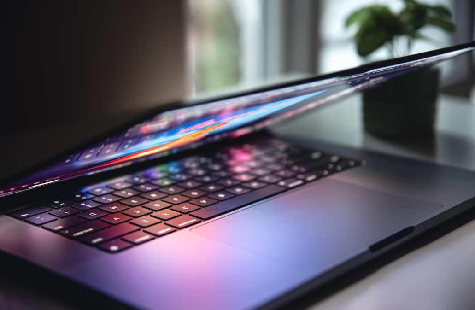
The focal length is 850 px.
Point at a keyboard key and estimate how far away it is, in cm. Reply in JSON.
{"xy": [237, 202], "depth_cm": 67.1}
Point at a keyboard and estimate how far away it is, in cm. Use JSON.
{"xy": [178, 192], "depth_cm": 69.2}
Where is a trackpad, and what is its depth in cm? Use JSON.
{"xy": [317, 224], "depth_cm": 63.0}
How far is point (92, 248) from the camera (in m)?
0.588
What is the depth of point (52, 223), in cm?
62.9
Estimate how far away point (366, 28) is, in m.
0.878
